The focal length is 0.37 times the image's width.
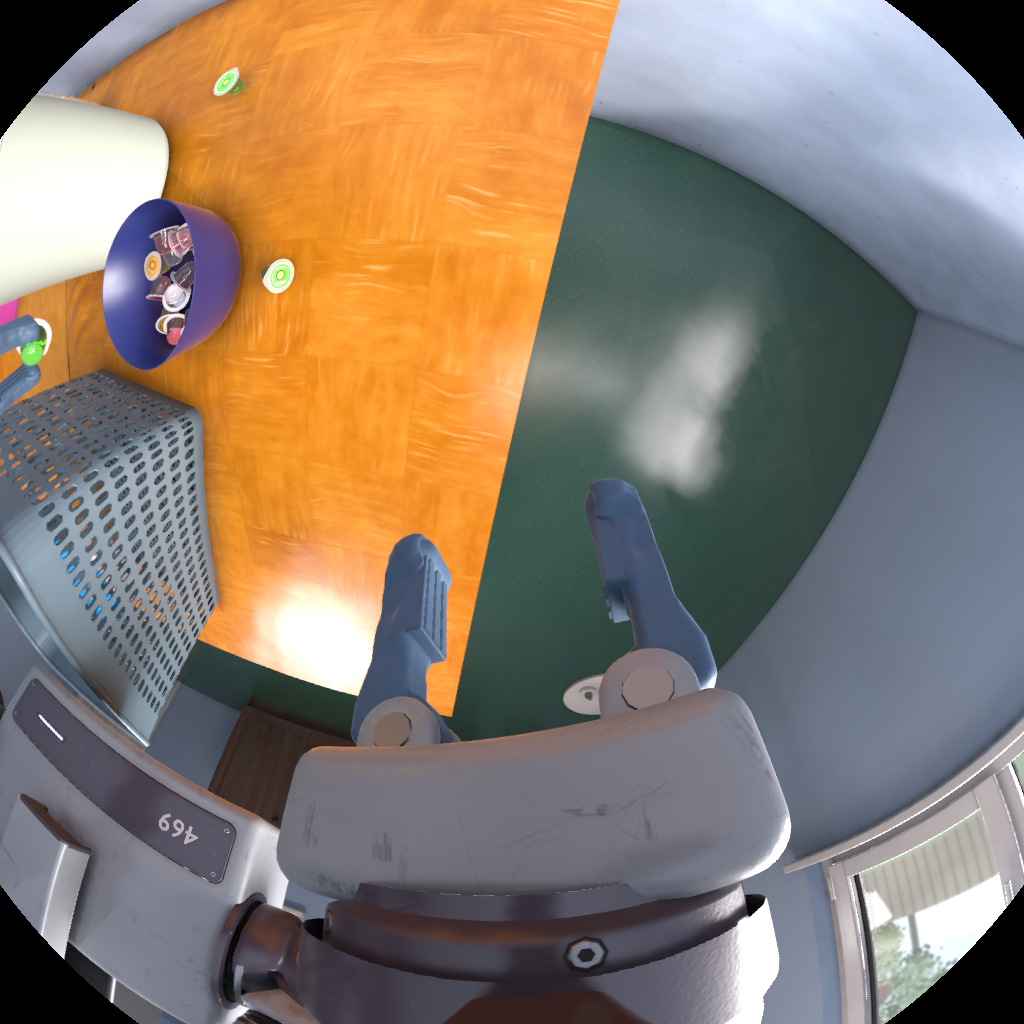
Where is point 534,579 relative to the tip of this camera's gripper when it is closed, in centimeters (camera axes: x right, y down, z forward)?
(6.3, 18.2, 93.8)

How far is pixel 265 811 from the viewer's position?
120.1cm

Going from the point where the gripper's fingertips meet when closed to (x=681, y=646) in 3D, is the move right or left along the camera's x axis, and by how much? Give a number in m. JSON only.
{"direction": "right", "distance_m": 0.032}

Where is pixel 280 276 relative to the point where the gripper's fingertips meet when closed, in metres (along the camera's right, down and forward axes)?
(-0.214, -0.226, 0.137)

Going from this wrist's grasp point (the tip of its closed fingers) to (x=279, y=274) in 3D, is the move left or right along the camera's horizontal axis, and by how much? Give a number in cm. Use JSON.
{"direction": "left", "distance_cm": 21.4}

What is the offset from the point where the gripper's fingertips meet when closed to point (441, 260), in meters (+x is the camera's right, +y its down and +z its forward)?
(-0.061, -0.223, 0.151)

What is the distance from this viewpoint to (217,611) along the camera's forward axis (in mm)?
554

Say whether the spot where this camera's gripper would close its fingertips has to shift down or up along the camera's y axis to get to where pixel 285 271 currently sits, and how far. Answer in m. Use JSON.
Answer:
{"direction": "up", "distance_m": 0.231}

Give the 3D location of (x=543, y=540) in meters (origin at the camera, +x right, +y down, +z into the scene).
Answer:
(0.082, 0.074, 0.986)

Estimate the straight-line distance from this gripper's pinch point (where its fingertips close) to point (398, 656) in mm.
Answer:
54

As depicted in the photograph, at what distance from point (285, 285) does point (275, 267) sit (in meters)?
0.03

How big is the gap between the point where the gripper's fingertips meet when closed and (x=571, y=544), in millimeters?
884

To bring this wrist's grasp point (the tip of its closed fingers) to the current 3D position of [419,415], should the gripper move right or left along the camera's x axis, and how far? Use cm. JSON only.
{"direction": "left", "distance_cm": 9.0}

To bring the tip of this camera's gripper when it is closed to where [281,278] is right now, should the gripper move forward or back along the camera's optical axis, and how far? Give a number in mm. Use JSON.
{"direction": "forward", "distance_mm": 140}

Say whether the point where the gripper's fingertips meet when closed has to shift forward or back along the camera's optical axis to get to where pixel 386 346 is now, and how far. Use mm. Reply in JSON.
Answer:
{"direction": "forward", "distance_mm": 194}

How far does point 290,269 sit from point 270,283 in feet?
0.08

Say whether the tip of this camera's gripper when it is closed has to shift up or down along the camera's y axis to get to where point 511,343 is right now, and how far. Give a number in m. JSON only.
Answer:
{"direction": "up", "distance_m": 0.156}

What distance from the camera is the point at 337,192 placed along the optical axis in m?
0.23

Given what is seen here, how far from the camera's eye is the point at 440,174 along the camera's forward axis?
0.23m

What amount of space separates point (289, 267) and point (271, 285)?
0.03 meters
